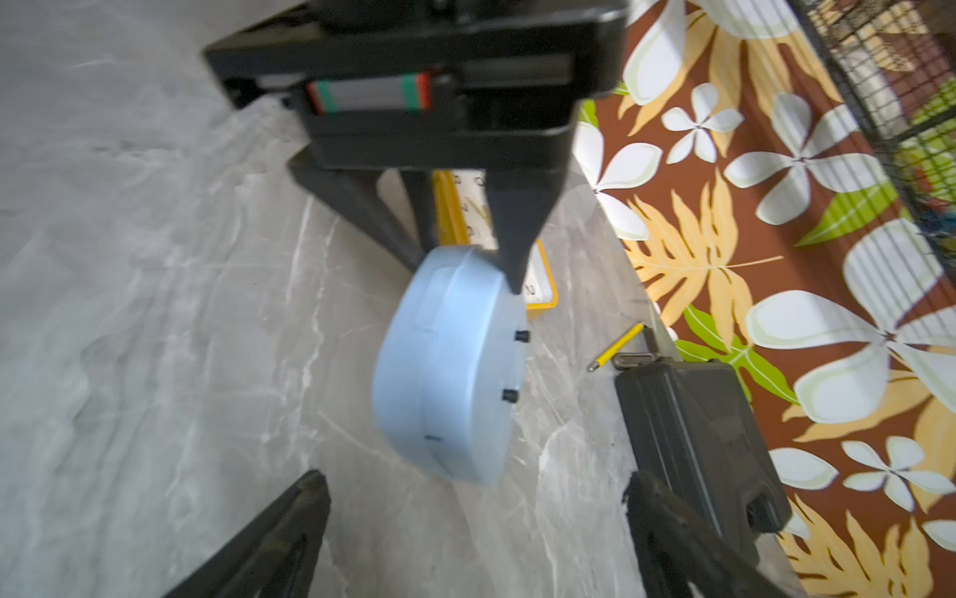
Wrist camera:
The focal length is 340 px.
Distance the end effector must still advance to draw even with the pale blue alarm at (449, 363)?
Counting only the direction the gripper points, the pale blue alarm at (449, 363) is ahead of the jaw tips by 3.0 cm.
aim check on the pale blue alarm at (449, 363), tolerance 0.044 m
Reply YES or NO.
YES
